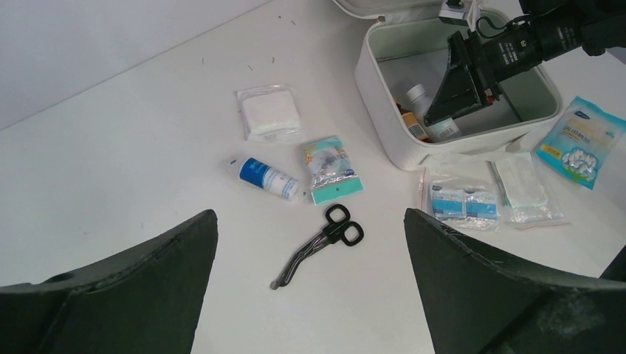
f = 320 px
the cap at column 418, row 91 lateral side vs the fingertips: right
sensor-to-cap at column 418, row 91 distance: 49.2 cm
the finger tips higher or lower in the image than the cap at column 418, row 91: lower
